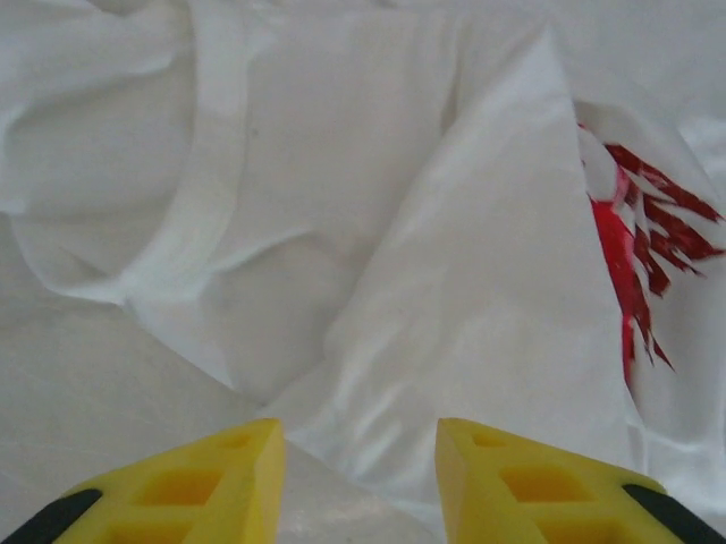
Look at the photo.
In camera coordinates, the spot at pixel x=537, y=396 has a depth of 6 inches.
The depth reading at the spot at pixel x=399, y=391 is 6 inches.
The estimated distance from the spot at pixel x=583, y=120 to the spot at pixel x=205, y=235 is 7 inches.
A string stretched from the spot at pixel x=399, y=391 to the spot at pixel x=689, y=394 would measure 5 inches.
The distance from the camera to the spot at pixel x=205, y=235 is 7 inches.
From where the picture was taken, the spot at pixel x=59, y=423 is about 7 inches away.
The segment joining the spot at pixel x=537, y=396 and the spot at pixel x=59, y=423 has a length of 7 inches.
